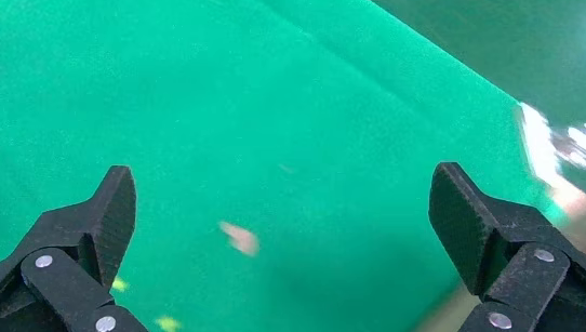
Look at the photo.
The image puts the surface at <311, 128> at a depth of 18.1 in.
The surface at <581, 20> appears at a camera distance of 18.8 in.
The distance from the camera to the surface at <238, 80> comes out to 18.9 in.
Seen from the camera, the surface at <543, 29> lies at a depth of 18.8 in.
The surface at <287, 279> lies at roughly 16.6 in from the camera.
